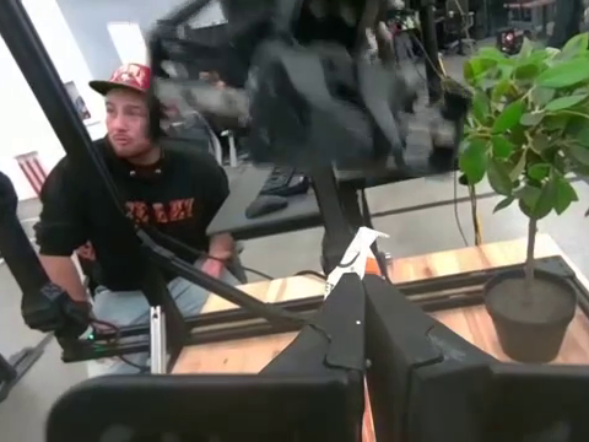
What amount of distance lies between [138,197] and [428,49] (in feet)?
3.14

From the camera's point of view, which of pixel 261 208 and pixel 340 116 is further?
pixel 261 208

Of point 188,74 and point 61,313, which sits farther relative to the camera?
point 61,313

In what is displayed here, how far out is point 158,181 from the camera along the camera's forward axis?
3.506 feet

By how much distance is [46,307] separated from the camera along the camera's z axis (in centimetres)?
80.1

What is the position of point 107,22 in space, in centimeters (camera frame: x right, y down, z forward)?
(-192.3, -205.0, 422.8)

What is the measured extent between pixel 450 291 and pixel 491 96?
1.338ft

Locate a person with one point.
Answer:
(144, 210)

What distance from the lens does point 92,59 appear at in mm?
4333

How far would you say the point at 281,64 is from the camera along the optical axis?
0.626 feet

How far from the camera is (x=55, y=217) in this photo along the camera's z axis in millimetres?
966

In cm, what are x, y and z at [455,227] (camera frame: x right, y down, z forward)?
(95.3, 3.9, 227.4)

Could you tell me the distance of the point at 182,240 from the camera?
1.12 metres

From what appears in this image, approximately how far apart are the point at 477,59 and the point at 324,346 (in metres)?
0.49

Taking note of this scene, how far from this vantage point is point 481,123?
1.363 ft

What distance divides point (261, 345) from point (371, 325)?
71.0 centimetres

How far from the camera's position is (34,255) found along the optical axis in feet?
2.62

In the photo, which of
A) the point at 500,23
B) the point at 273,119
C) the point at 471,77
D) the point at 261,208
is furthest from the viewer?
the point at 500,23
